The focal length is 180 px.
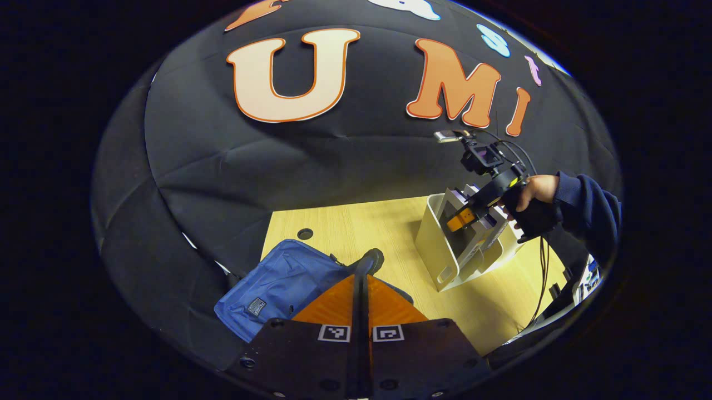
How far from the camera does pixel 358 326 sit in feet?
0.23

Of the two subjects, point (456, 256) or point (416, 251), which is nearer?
point (456, 256)

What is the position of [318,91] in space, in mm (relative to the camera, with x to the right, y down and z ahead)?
(-87, -303, 334)

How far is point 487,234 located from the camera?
288 mm

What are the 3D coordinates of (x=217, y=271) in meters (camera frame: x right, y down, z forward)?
(-0.633, 0.347, 0.580)

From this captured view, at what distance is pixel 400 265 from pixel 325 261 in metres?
0.23

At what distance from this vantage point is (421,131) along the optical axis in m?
0.48

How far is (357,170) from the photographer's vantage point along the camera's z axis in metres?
0.58

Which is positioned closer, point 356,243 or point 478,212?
point 478,212

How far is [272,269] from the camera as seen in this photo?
0.36 metres

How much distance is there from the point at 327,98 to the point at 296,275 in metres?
0.48

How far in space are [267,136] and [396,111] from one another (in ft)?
1.19

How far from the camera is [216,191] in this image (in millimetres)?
469

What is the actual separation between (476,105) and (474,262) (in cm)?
52.8

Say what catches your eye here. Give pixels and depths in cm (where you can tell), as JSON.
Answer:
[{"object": "dark sleeve", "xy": [590, 211]}, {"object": "bag", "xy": [278, 285], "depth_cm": 33.2}]

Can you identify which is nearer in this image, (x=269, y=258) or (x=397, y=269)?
(x=269, y=258)

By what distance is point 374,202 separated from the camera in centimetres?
72.4

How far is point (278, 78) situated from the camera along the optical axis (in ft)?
0.93
